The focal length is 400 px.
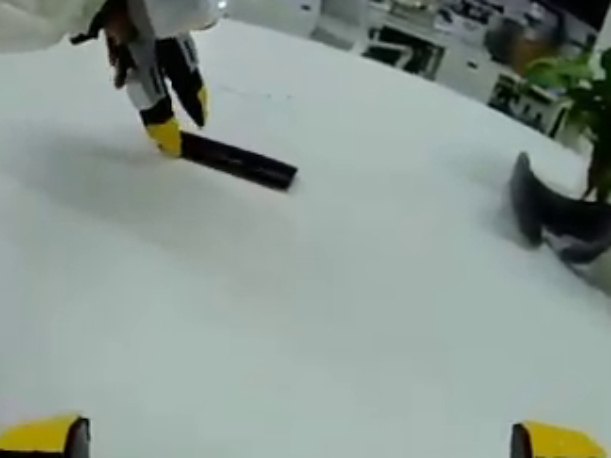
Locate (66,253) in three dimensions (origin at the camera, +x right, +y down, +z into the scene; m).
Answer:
(-0.174, 0.018, 0.254)

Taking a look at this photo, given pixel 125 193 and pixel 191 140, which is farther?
pixel 191 140

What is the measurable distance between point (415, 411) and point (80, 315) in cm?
22.1

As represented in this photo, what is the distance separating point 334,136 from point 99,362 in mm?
413

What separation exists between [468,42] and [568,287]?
2706 millimetres

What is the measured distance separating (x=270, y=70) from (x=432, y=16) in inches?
111.48

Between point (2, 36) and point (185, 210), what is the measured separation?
226mm

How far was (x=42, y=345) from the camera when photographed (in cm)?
19.3

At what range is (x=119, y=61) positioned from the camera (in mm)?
305

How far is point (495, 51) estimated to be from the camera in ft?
8.011

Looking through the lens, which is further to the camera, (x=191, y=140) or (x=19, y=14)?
(x=191, y=140)

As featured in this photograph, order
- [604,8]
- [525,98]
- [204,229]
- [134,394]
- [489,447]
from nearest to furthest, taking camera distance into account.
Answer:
[134,394]
[489,447]
[204,229]
[525,98]
[604,8]

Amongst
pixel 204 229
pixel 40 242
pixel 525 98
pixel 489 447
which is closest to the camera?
pixel 489 447

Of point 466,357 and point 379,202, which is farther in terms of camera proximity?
point 379,202

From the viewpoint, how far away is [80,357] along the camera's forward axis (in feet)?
0.646

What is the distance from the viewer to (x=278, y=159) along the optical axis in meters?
0.432

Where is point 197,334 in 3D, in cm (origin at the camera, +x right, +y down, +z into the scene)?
(-6.7, 6.6, 23.5)

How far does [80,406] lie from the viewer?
6.87 inches

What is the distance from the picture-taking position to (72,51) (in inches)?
23.97

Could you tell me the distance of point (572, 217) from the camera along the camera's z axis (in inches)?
16.97

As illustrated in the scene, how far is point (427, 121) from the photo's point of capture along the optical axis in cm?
69.3

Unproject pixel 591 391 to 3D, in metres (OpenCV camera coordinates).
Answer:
(0.255, 0.143, 0.265)

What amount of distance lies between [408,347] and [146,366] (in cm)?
17.6
